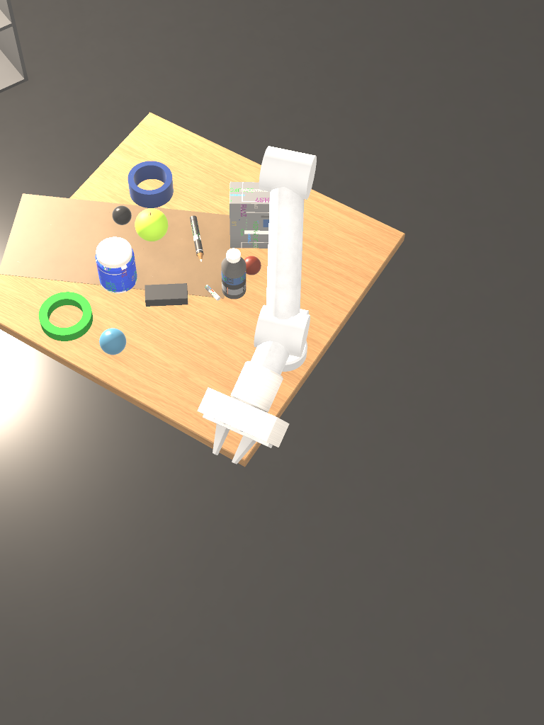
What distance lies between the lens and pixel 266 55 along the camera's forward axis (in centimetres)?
376.2

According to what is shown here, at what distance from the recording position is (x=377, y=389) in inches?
121.00

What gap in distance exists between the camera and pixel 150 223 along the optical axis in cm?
247.7

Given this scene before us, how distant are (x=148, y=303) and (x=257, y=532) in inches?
29.01

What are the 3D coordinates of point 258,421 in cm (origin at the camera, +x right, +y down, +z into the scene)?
(-2.3, 9.6, 181.4)

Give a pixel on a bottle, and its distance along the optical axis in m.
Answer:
(233, 275), 2.375 m

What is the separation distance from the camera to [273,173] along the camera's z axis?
179.5 centimetres

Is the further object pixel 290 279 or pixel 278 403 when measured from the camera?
pixel 278 403

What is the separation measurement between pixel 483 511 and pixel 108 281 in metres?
1.164

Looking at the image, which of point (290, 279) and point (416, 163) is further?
point (416, 163)

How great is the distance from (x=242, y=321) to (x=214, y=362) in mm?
121

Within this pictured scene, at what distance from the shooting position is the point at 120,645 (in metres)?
2.678

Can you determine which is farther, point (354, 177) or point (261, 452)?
point (354, 177)

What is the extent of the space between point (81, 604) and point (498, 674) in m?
1.022

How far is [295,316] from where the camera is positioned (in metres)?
1.845

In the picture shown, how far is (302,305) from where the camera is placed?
2447mm

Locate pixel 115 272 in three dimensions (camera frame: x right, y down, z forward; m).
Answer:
(-0.334, -0.193, 2.380)

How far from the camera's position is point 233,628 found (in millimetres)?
2706
